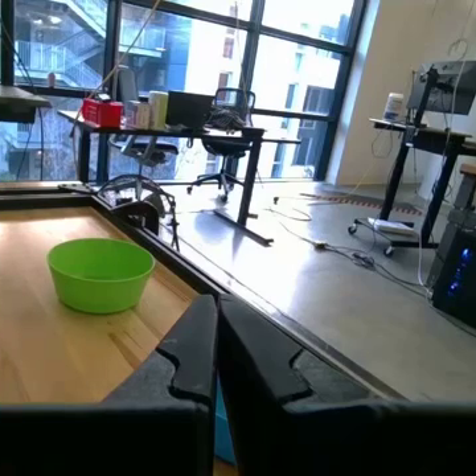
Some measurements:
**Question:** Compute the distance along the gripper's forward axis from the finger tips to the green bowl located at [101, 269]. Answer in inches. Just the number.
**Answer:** 15.1

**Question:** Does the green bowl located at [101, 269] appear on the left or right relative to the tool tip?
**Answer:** left

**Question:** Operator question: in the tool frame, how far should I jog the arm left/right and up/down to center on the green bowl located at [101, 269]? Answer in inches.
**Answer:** 4.2 to the left and 6.4 down

